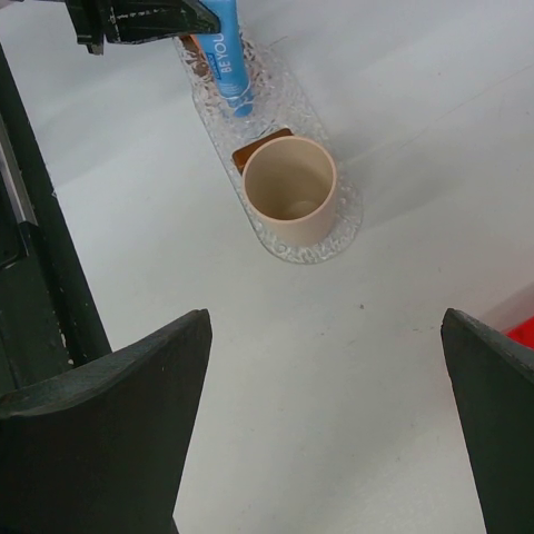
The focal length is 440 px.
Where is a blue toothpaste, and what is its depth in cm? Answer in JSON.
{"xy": [224, 52], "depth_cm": 38.0}
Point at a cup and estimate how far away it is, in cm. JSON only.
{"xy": [290, 177], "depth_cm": 41.3}
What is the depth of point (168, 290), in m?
0.455
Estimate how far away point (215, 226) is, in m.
0.469
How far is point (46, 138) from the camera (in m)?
0.514
